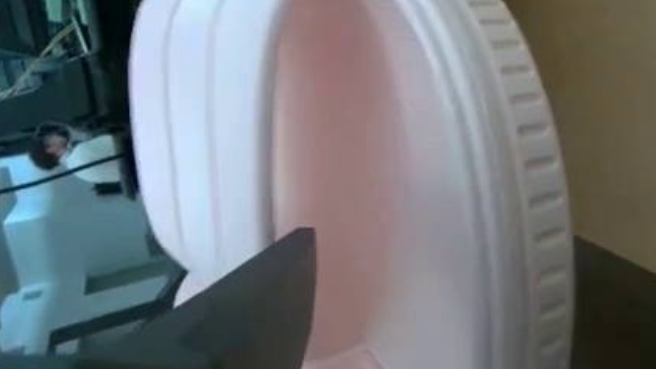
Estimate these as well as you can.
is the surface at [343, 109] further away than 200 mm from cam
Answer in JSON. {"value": false}
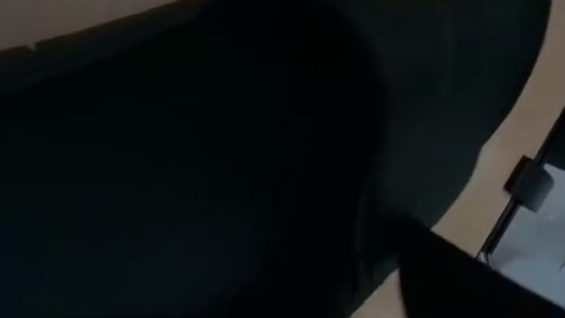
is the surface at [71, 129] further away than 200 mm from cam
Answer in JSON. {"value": false}
